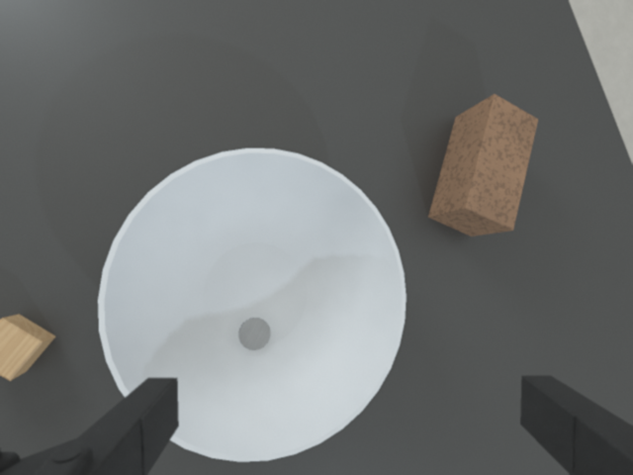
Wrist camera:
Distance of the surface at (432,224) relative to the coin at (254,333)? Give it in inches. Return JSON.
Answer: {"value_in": 7.2}
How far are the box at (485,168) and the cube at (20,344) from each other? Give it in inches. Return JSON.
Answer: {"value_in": 13.4}
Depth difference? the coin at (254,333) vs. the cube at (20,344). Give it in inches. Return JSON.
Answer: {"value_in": 2.4}
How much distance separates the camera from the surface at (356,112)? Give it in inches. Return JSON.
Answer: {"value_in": 13.2}
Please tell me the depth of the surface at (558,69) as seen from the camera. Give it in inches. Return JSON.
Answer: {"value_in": 16.5}
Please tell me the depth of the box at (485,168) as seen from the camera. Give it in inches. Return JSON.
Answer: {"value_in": 12.2}
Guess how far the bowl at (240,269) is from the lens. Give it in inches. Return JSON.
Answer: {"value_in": 11.4}
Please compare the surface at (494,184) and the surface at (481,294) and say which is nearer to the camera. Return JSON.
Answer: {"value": "surface at (494,184)"}
